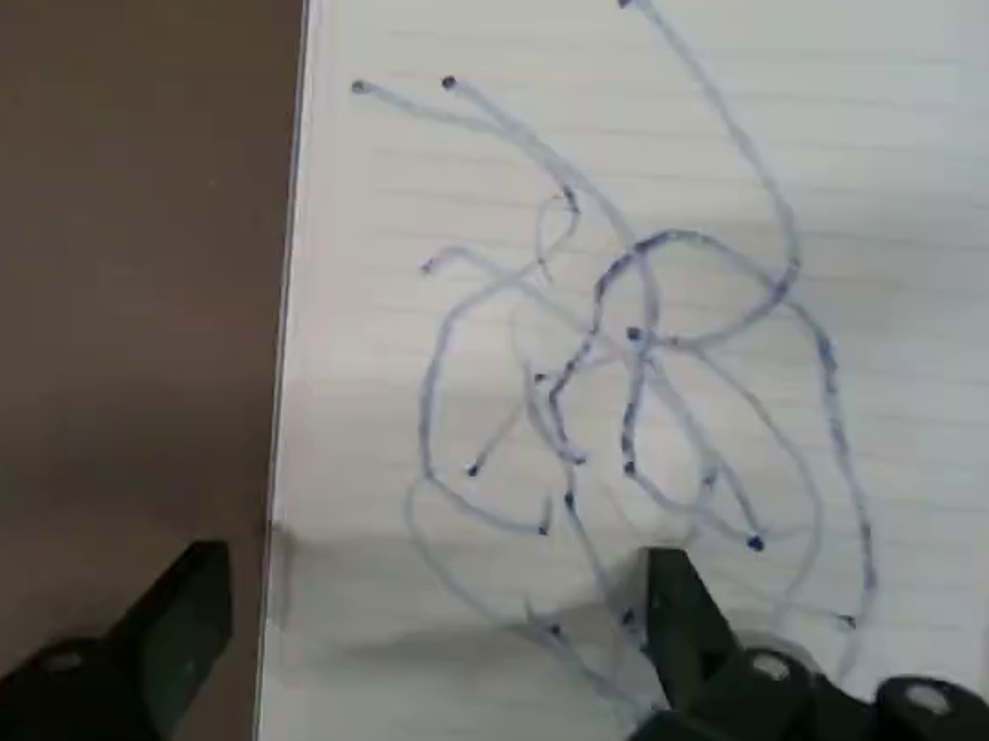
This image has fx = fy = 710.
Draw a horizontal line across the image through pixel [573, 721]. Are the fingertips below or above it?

above

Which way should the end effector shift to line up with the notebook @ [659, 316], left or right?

right

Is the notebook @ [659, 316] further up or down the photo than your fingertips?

up

